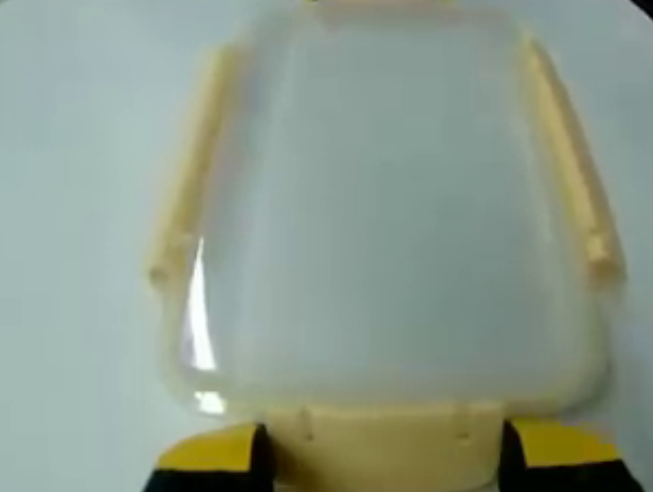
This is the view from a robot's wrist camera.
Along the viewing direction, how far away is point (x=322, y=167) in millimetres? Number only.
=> 177
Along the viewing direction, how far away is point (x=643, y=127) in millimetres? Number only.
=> 169
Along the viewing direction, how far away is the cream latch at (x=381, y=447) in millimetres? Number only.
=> 109
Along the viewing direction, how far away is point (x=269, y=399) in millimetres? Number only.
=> 135
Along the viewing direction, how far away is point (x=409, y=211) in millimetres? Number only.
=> 162
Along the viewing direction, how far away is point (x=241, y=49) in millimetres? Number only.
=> 225
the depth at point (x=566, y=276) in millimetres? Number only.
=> 142
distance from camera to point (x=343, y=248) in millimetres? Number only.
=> 158
